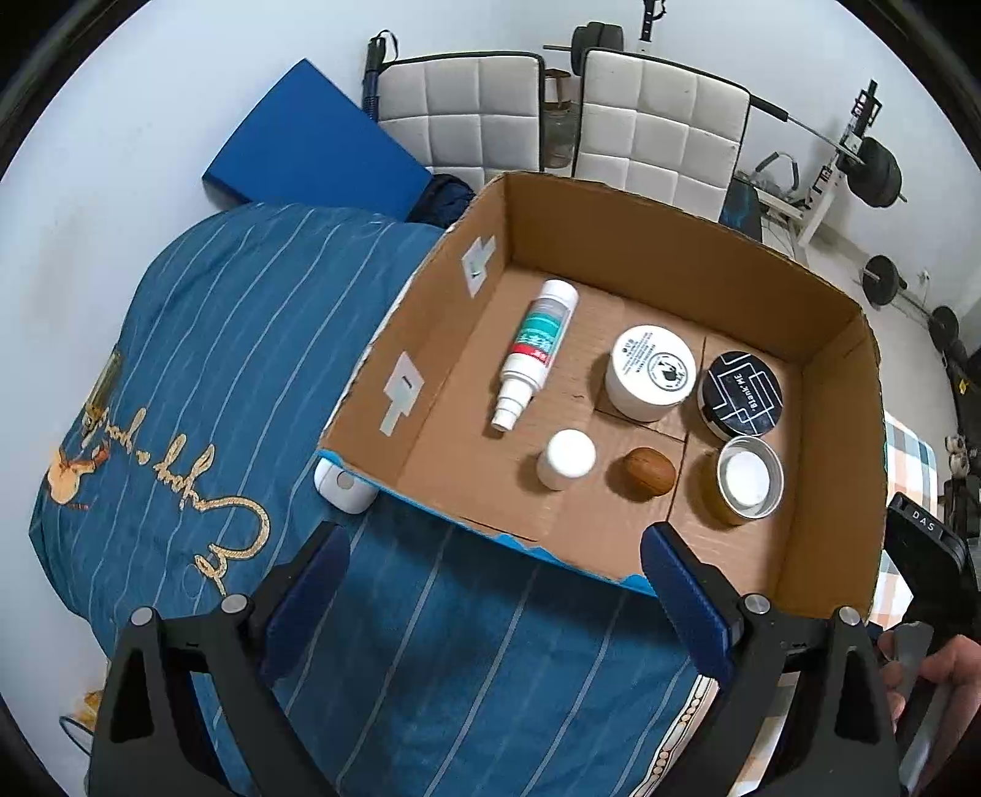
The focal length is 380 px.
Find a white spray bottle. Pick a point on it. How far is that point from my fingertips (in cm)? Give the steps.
Where the fingertips would meet: pixel (492, 514), depth ≈ 13.1 cm
White spray bottle: pixel (536, 349), depth ≈ 27.3 cm
Ahead = object depth − fingertip depth = 27.3 − 13.1 = 14.2 cm
Right of the fingertips ≈ 3.3 cm
Down from the fingertips ≈ -8.4 cm
Total distance = √(ahead² + right² + down²) = √(14.2² + 3.3² + (-8.4)²) = 16.8 cm
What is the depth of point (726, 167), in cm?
61.5
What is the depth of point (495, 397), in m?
0.296
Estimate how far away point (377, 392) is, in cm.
21.7
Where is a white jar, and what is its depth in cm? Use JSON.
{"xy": [651, 371], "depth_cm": 25.8}
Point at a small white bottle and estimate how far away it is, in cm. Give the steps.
Pixel: (567, 459)
Edges: (546, 445), (586, 475)
Apparent size = √((586 − 546)² + (475 − 445)²) = 50 px
Actual size ≈ 3.1 cm
Distance = focal length × actual size ÷ apparent size = 380 × 3.1 ÷ 50 = 23.6 cm
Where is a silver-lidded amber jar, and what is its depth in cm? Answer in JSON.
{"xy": [749, 479], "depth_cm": 22.9}
